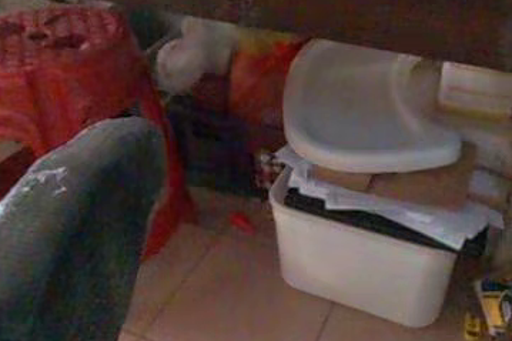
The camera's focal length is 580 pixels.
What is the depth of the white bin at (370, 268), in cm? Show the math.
Actual span ≈ 30.5 cm
Endpoints: (273, 219), (442, 304)
Span in the image = √((442 - 273)² + (304 - 219)²) = 189 px
Distance from the camera = focal length × actual span / span in the image = 580 × 30.5 / 189 = 93.6 cm
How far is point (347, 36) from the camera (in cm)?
51.7
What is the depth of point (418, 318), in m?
0.947
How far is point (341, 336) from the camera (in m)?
0.960
